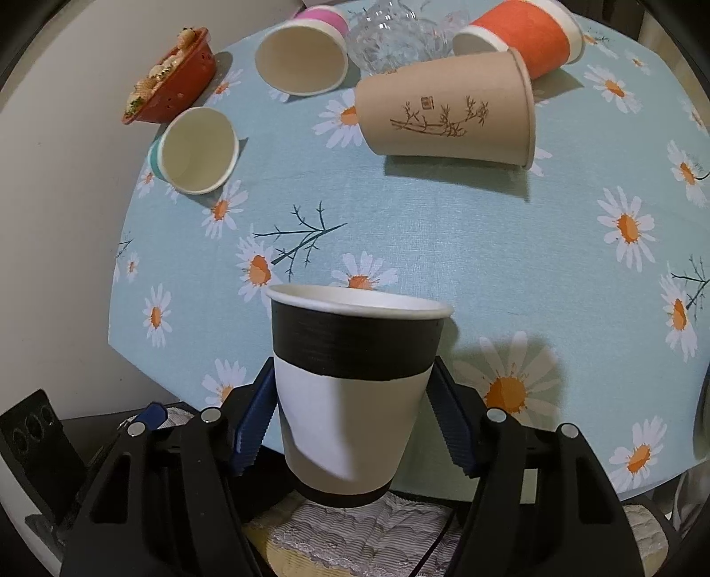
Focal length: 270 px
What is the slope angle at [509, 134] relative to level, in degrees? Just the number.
70

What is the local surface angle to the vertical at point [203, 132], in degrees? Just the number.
4

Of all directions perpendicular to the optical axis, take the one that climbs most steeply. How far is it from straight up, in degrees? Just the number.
69

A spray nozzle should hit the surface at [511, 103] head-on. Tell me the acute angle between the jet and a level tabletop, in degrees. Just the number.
51

